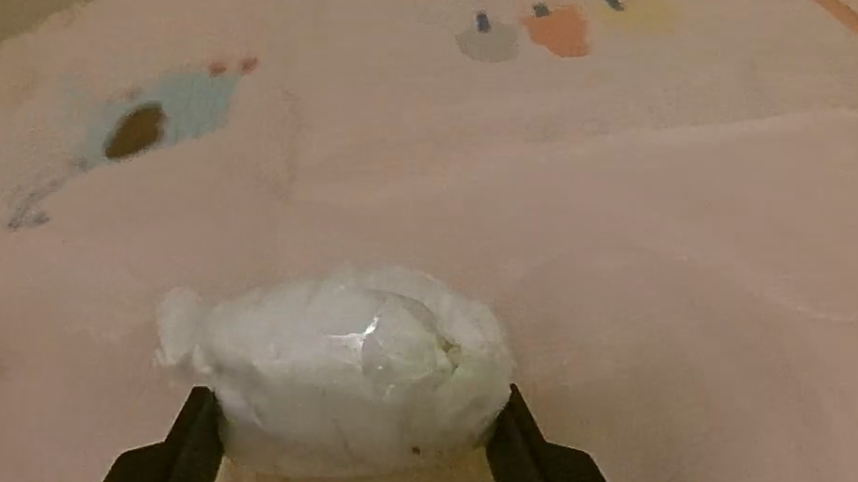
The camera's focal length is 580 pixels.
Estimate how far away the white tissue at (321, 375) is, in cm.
11.1
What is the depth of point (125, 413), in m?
0.171
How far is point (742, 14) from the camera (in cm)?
23.9
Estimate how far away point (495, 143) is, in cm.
21.3
